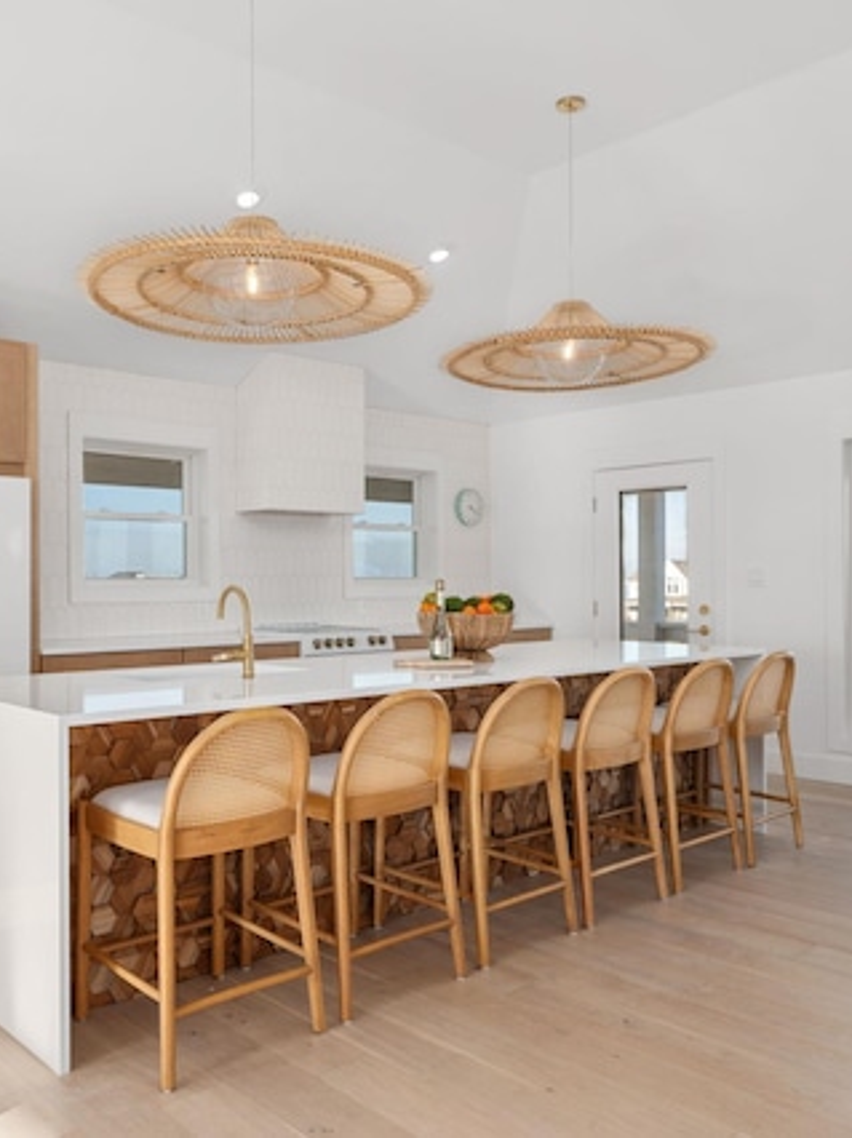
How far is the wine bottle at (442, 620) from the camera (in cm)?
386.7
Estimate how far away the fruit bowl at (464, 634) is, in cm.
392.6
